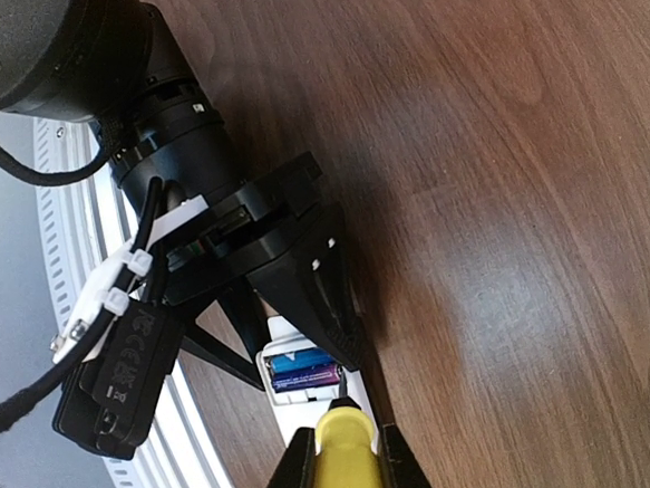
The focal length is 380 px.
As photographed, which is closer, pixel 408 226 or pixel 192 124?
pixel 192 124

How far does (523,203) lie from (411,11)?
0.140m

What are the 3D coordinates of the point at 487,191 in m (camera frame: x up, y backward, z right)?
(0.028, -0.190, 0.087)

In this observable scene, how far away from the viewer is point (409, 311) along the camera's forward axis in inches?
7.77

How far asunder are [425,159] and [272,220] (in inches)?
4.09

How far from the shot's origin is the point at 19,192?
1.007ft

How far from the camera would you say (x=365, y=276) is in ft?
0.673

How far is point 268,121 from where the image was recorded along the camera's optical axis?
0.749 ft

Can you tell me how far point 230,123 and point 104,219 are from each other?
0.424ft

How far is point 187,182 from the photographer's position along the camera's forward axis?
143 millimetres

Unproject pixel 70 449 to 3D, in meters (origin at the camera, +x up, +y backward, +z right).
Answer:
(-0.194, -0.267, -0.244)

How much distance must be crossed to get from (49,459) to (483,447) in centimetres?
40.6

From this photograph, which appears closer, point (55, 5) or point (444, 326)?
point (55, 5)

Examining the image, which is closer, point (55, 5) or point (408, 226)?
point (55, 5)

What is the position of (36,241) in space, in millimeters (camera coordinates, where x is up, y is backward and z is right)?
(2, -291, -278)

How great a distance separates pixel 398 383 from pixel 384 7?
23.2cm

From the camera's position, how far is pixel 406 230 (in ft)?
0.659

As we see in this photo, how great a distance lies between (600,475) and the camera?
15.6cm

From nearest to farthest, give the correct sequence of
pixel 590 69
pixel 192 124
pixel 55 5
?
1. pixel 55 5
2. pixel 192 124
3. pixel 590 69

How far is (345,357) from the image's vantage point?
16.8 cm

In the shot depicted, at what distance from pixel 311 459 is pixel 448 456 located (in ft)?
0.493

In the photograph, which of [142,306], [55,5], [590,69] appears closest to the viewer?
[55,5]

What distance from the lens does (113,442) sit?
0.087 meters
